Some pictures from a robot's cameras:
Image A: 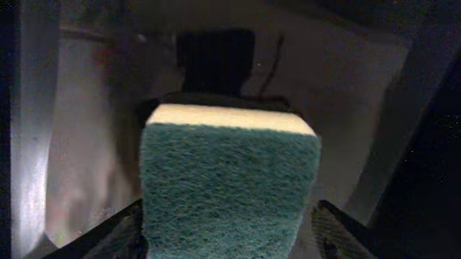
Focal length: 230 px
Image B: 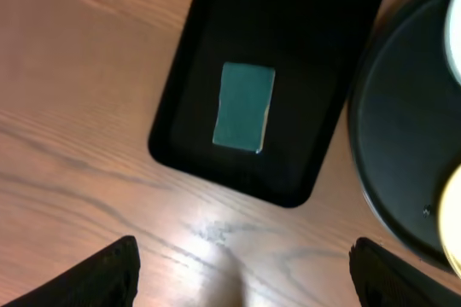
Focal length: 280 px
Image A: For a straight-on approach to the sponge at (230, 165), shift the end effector 0 cm to the right and 3 cm up.
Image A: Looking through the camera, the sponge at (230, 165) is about 8 cm away.
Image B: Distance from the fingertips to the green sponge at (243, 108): 24 cm.
